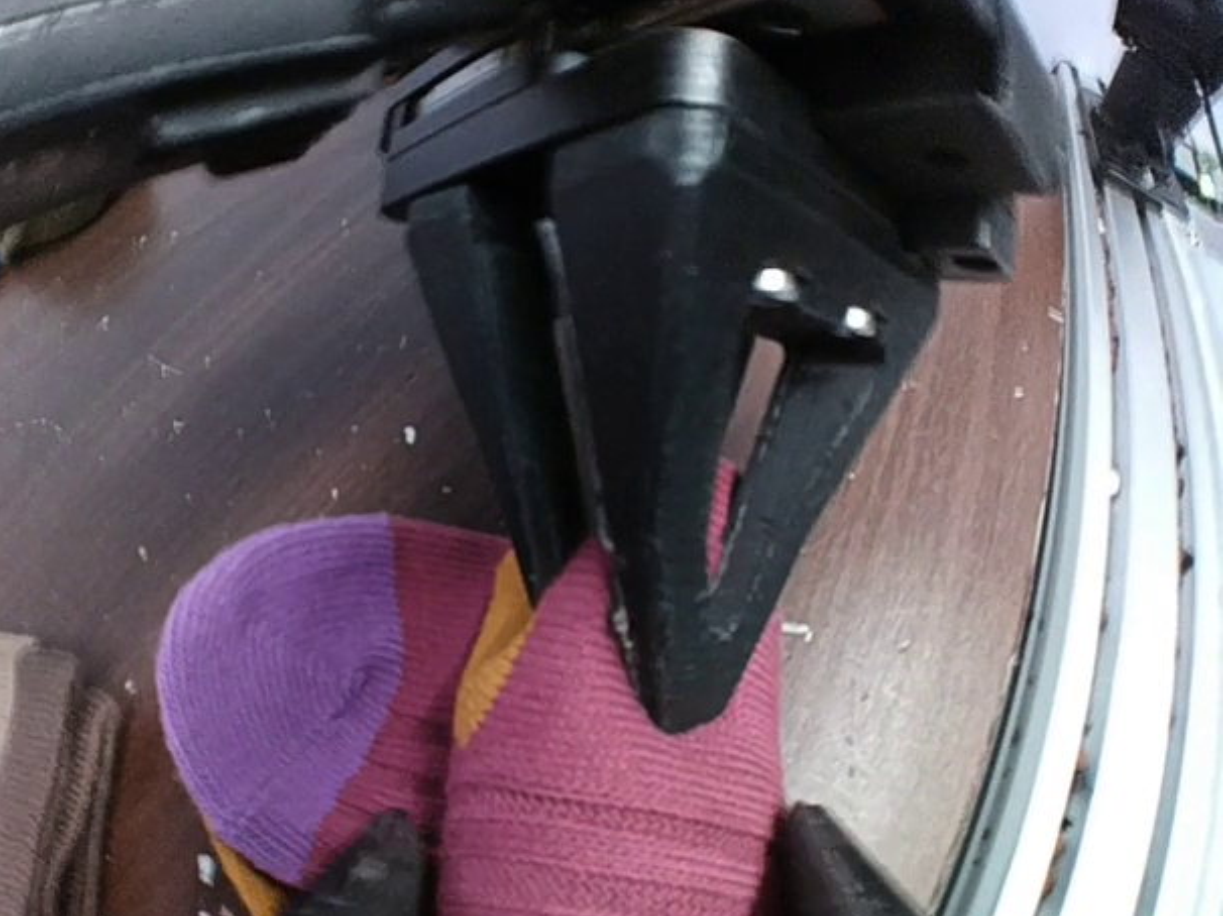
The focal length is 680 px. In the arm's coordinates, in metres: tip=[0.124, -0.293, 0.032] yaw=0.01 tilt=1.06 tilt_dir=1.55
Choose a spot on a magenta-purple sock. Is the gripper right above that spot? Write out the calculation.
Magenta-purple sock: pixel (598, 779)
Going straight down, the gripper lands at: (601, 843)
Gap right in the picture ≈ -0.001 m
Gap up in the picture ≈ 0.006 m
Picture right, in the arm's axes = (cos(yaw), sin(yaw)) = (cos(0.01), sin(0.01)) = (1.000, 0.010)
Picture up, in the arm's axes = (-sin(yaw), cos(yaw)) = (-0.010, 1.000)
Move = gap right × picture right + gap up × picture up = -0.001 × (1.000, 0.010) + 0.006 × (-0.010, 1.000) = (-0.001, 0.006) m
New position = tip + move = (0.124, -0.293) + (-0.001, 0.006) = (0.123, -0.287) m
Distance to move = √((-0.001)² + 0.006²) = 0.006 m
Lined up (within 0.02 m)? 0.006 < 0.02, so yes
